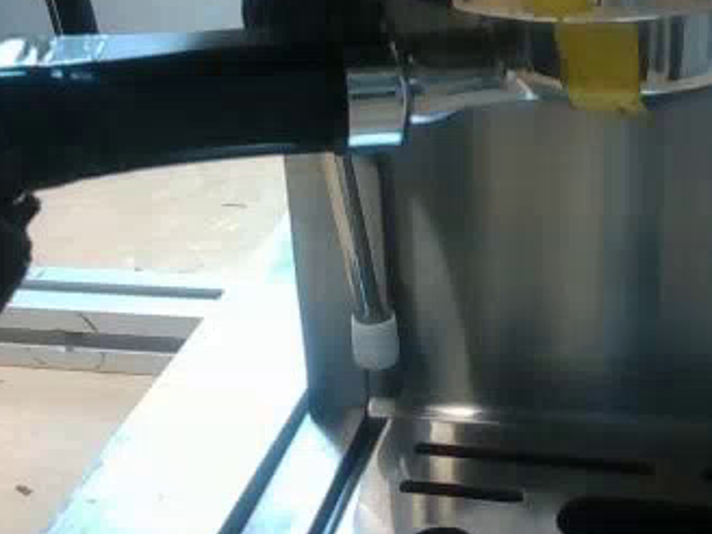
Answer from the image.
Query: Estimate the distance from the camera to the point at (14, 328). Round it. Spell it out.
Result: Fifty-four centimetres.
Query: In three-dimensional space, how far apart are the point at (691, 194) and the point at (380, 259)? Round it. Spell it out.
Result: Nine centimetres.
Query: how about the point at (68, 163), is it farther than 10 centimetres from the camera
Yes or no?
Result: Yes.
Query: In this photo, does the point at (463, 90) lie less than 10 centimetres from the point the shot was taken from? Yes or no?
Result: No.
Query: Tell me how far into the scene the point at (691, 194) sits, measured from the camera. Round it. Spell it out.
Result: Thirty-three centimetres.
